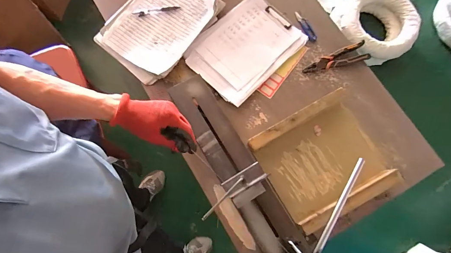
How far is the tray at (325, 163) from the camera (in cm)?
66.2
